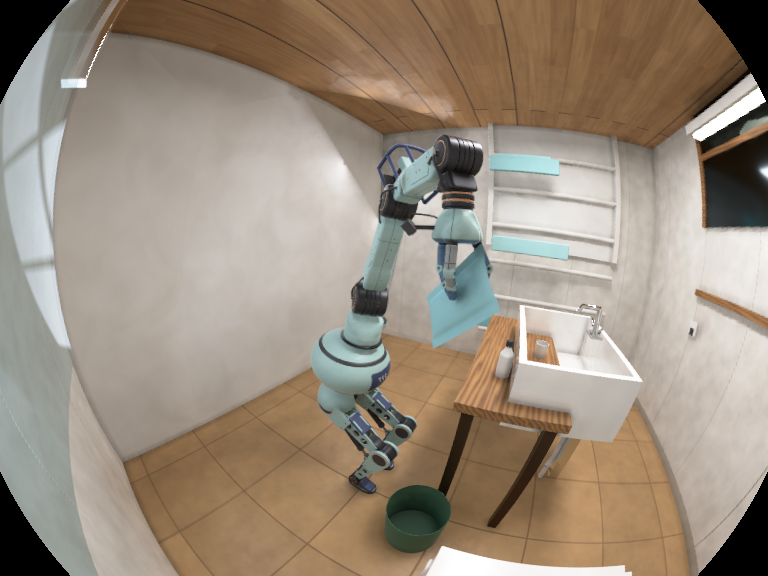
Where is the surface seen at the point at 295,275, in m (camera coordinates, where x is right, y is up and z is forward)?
(-0.705, 0.100, 1.962)

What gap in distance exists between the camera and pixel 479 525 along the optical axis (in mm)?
786

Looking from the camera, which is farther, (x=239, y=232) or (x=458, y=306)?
(x=239, y=232)

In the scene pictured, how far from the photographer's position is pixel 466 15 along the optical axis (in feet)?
2.331

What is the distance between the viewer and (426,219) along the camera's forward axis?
2667 millimetres

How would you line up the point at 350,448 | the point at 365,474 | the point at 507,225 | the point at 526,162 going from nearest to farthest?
the point at 365,474, the point at 350,448, the point at 526,162, the point at 507,225

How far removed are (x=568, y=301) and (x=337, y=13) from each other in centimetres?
287.9

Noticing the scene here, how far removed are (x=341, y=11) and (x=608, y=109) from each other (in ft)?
6.555

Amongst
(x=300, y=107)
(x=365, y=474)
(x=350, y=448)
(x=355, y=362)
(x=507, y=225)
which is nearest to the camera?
(x=355, y=362)

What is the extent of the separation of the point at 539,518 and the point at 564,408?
0.801 metres

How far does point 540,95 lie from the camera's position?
1304mm

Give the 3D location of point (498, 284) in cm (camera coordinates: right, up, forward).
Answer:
(115.2, 3.5, 240.8)

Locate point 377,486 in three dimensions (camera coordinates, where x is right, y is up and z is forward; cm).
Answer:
(-3.4, -104.4, 106.9)

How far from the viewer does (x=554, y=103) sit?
52.88 inches

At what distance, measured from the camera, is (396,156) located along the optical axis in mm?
2691

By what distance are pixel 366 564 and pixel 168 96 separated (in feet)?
8.124

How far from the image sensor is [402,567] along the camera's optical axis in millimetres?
601

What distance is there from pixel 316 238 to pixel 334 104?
127.7cm

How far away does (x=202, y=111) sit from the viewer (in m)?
0.989

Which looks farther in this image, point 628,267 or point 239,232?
point 628,267

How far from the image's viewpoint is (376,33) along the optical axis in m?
0.941

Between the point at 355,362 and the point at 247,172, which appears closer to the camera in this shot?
the point at 355,362

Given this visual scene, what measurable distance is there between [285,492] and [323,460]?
315mm
